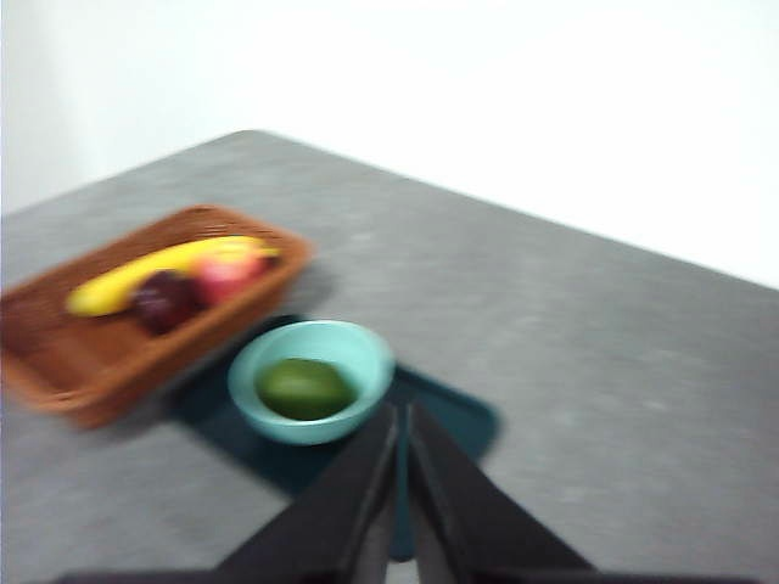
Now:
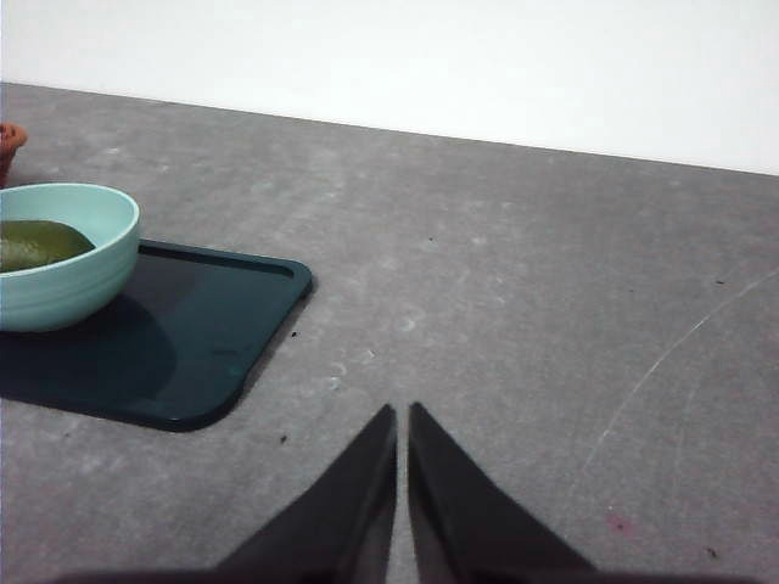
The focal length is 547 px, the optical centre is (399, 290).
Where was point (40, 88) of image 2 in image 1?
[310, 148]
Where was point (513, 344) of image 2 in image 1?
[662, 542]
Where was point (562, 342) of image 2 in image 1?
[709, 551]
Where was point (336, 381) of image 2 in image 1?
hidden
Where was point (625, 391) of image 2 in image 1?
out of view
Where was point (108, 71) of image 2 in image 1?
[364, 145]
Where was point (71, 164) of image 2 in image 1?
[332, 250]
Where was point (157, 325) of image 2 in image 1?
hidden
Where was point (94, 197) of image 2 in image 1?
[358, 335]
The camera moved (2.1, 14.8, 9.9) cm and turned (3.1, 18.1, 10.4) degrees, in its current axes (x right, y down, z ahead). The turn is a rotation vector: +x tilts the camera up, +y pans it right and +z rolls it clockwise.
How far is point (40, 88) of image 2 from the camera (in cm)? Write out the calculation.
Match in image 1: (310, 148)
Lens distortion: small
Without the rotation = (310, 148) rotated by (-3.1, -18.1, -10.4) degrees = (94, 202)
Parallax in y = 202 - 88 = 114 px
Pixels from centre = 202 - 290 = -88 px
Depth = (focal length * move down - pixels from centre * move ahead) / parallax = (547 * 14.8 - (-88) * 9.9) / 114 = (8095.6 - (-871.2)) / 114 = 8966.8 / 114 = 78.7 cm
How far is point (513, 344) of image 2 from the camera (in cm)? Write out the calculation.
Match in image 1: (662, 542)
Lens distortion: small
Without the rotation = (662, 542) rotated by (-3.1, -18.1, -10.4) degrees = (515, 517)
Parallax in y = 517 - 344 = 173 px
Pixels from centre = 517 - 290 = 227 px
Depth = (focal length * move down - pixels from centre * move ahead) / parallax = (547 * 14.8 - 227 * 9.9) / 173 = (8095.6 - 2247.3) / 173 = 5848.3 / 173 = 33.8 cm
